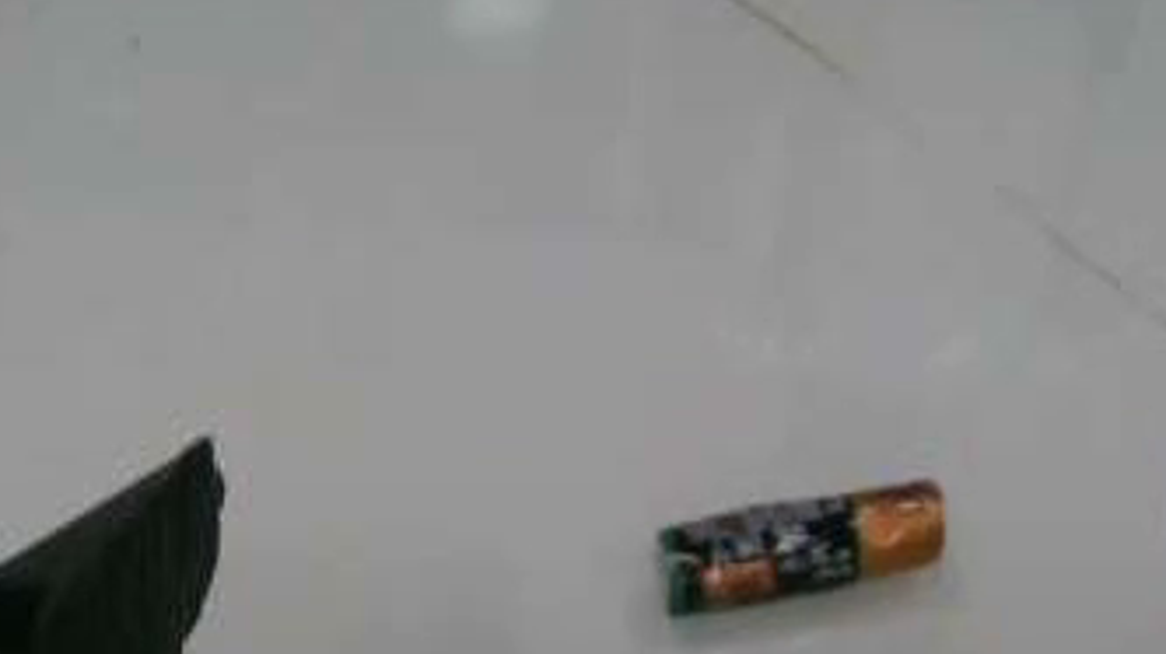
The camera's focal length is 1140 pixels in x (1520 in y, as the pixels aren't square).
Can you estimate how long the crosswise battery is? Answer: about 4.4 centimeters
